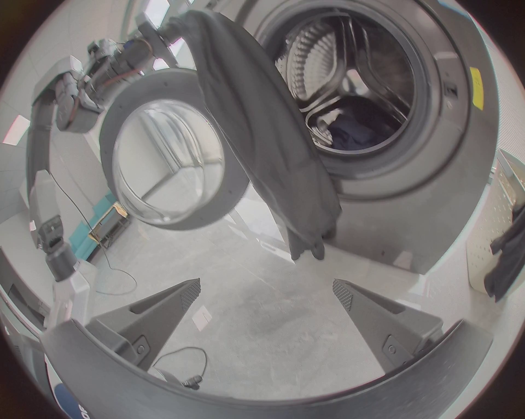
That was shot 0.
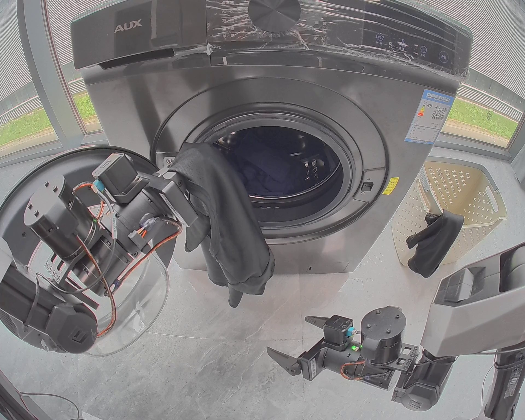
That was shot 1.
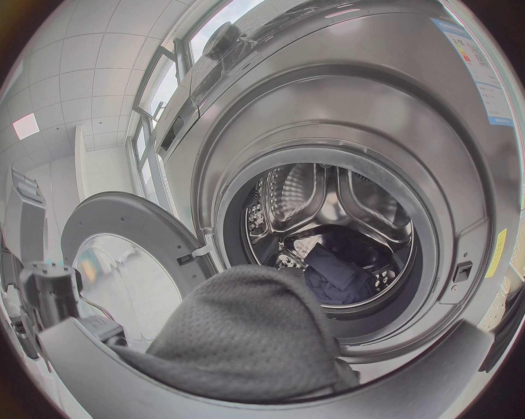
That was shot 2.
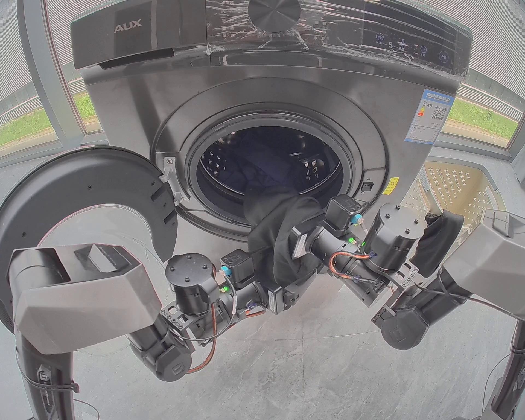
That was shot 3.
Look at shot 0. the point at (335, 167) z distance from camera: 10.9 inches.
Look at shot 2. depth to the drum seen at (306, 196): 16.9 inches.
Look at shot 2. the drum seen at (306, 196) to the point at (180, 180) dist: 13.7 inches.
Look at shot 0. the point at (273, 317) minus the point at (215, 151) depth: 2.1 inches.
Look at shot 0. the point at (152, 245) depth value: 38.8 inches.
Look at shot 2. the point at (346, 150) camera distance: 4.0 inches.
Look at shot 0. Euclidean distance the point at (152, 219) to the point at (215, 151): 11.2 inches.
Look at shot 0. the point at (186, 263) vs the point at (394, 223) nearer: The point at (394, 223).
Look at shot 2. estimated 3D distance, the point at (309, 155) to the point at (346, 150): 1.3 inches.
